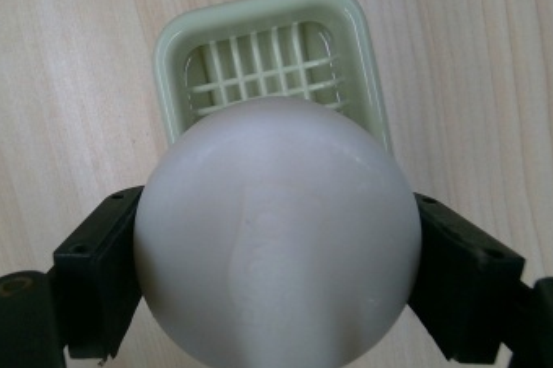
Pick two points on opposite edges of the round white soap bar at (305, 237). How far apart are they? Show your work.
True size ≈ 6.1 cm
Edges: (135, 237), (420, 237)
Size in pixels = 420 − 135 = 285 px
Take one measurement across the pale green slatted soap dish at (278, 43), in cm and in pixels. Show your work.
True size ≈ 8.3 cm
Edges: (155, 69), (374, 69)
Size in pixels = 374 − 155 = 219 px
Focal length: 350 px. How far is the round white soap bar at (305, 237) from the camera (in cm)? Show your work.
Depth = focal length × true size / size in pixels = 350 × 6.1 / 285 = 7.5 cm
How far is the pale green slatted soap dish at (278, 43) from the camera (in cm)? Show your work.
Depth = focal length × true size / size in pixels = 350 × 8.3 / 219 = 13.3 cm
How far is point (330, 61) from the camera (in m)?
0.146
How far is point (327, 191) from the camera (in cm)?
6.8
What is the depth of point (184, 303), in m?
0.075
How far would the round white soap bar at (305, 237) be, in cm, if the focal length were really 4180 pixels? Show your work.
Depth = focal length × true size / size in pixels = 4180 × 6.1 / 285 = 89.5 cm
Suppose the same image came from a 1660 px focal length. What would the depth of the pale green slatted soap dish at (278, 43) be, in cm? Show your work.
Depth = focal length × true size / size in pixels = 1660 × 8.3 / 219 = 62.9 cm
